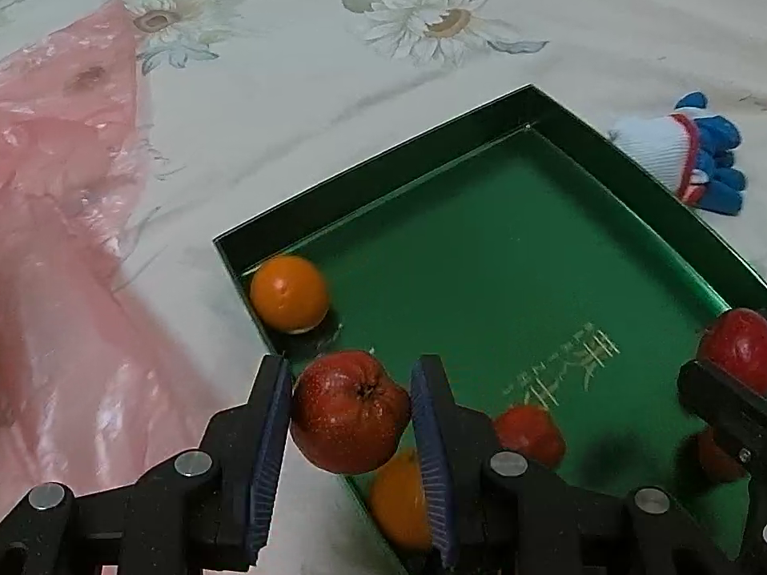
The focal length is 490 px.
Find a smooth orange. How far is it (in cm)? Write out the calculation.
Location: (287, 287)
Edge pixels: (270, 258), (308, 329)
Apparent span = √((308 - 270)² + (329 - 258)²) = 81 px
Physical span ≈ 3.7 cm
Depth = focal length · physical span / apparent span = 490 · 3.7 / 81 = 22.4 cm
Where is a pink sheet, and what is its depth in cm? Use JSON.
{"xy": [12, 190], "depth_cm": 24.2}
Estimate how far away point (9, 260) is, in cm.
21.7
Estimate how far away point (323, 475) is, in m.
0.195
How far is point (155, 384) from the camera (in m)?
0.179
